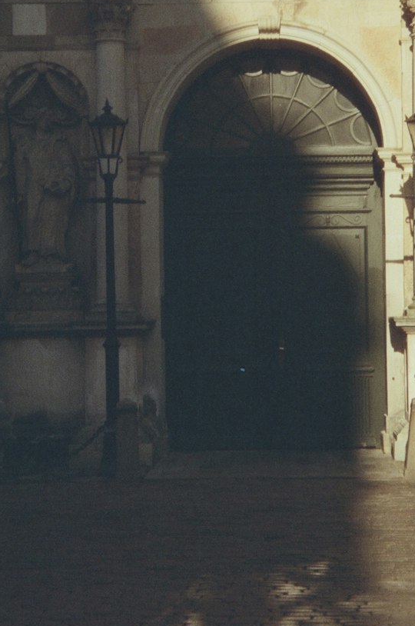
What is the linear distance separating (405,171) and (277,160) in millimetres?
1465

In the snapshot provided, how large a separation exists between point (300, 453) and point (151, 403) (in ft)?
5.59

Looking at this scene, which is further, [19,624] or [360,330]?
[360,330]

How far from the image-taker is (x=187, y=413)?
16.8 metres

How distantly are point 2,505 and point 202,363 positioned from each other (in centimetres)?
397

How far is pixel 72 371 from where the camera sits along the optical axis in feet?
52.9

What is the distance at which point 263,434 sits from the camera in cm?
1679

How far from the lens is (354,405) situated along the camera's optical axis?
54.6ft

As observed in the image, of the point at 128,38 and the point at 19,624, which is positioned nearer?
the point at 19,624

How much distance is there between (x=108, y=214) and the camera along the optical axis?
14.9m

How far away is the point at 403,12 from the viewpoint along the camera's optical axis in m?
15.9

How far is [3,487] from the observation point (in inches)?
587

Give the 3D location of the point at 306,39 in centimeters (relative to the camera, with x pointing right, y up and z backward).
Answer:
(104, 289, -1609)

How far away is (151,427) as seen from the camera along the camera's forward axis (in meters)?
16.1

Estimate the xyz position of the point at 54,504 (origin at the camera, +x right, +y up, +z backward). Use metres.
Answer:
(-1.30, -1.63, -13.28)

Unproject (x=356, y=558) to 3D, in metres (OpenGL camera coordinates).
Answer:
(1.02, -1.67, -10.56)

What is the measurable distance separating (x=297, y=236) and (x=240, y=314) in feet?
3.44

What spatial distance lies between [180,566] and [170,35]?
741 centimetres

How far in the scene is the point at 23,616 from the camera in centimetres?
912

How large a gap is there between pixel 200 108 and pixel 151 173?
3.46 feet
